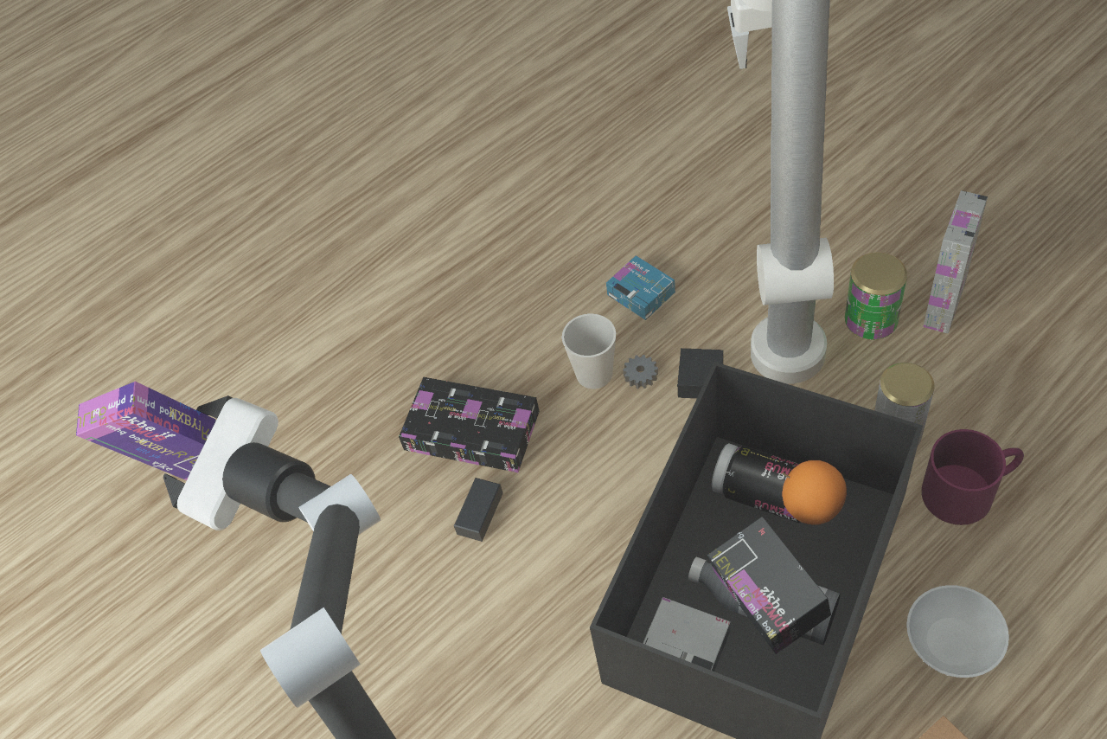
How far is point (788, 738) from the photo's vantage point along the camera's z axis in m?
1.337

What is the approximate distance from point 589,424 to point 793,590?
1.388 ft

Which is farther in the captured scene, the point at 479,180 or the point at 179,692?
the point at 479,180

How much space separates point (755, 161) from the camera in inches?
76.13

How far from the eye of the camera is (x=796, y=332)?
1623mm

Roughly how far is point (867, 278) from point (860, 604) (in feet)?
1.659

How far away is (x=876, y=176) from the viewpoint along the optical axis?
74.32 inches

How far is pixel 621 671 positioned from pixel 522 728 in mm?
148

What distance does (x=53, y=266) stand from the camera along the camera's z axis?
1.972 meters

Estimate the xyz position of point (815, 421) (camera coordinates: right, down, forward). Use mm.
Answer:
(326, 65, 1514)

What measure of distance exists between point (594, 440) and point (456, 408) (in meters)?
0.195

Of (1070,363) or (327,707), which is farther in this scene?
(1070,363)

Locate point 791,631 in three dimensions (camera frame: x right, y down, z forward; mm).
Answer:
(268, 294, 1370)

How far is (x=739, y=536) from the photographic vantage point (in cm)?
141.2

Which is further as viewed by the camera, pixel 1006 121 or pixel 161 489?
pixel 1006 121

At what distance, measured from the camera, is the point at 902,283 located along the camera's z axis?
64.16 inches

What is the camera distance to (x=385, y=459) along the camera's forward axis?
1689mm
